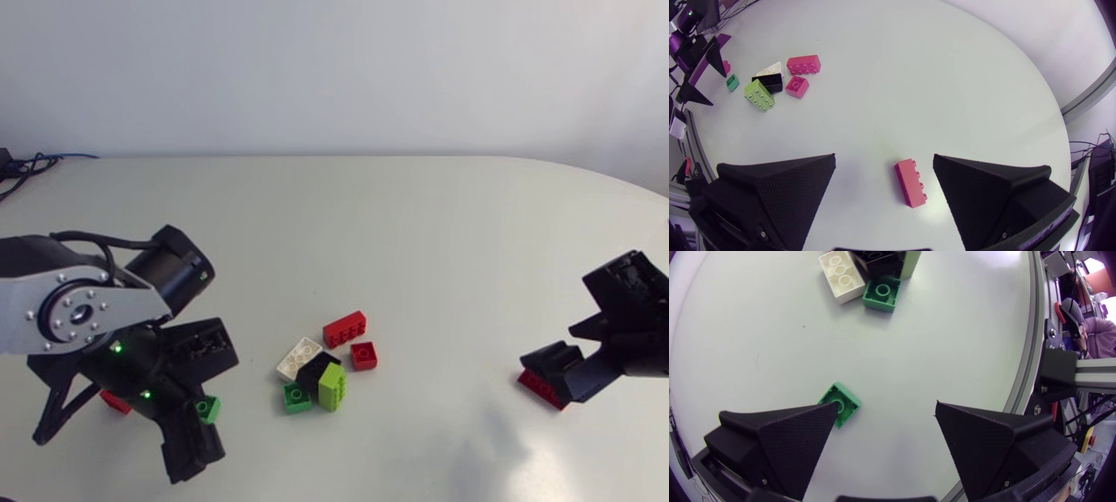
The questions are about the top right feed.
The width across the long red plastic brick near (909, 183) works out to 2.4 centimetres.
